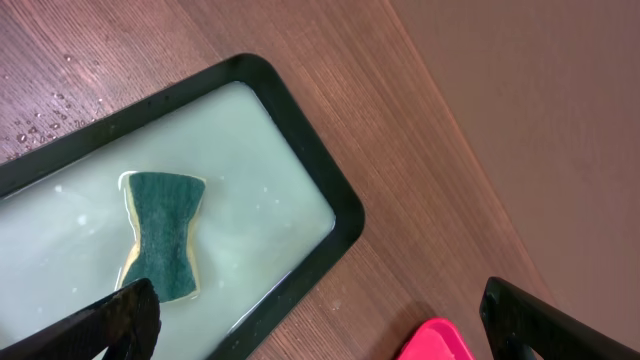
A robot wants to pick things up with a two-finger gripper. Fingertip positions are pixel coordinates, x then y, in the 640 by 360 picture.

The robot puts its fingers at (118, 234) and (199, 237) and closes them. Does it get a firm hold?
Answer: Yes

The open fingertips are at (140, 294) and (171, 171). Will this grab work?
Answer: Yes

